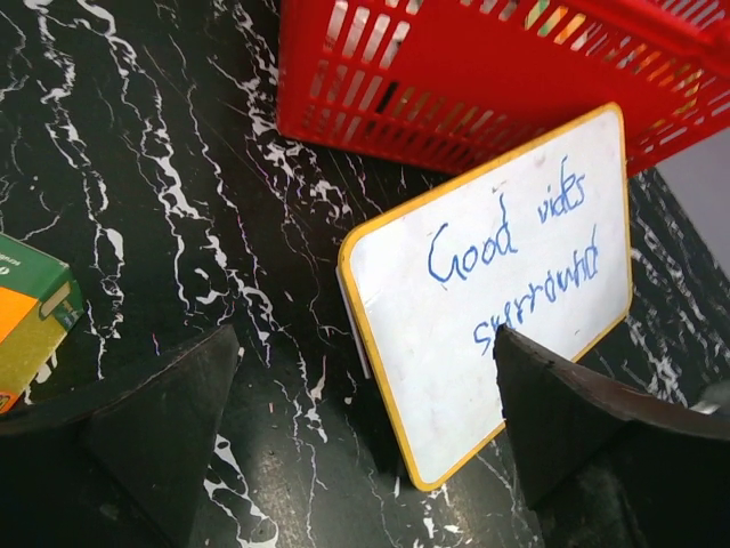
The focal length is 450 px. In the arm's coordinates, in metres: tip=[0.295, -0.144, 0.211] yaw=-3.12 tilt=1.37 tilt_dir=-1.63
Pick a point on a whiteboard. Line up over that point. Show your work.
Whiteboard: at (518, 244)
Where the gripper would land: (255, 426)
Error right in the image ≈ 0.159 m
Error up in the image ≈ 0.126 m
Image right, in the arm's axes = (cos(yaw), sin(yaw)) = (cos(-3.12), sin(-3.12)) = (-1.000, -0.022)
Image up, in the arm's axes = (-sin(yaw), cos(yaw)) = (0.022, -1.000)
Move = error right · image right + error up · image up = 0.159 · (-1.000, -0.022) + 0.126 · (0.022, -1.000) = (-0.156, -0.129) m
Target = tip + move = (0.295, -0.144) + (-0.156, -0.129) = (0.139, -0.273) m
Distance to move = √((-0.156)² + (-0.129)²) = 0.202 m
Lined up already (within 0.02 m)? 0.202 ≥ 0.02, so no
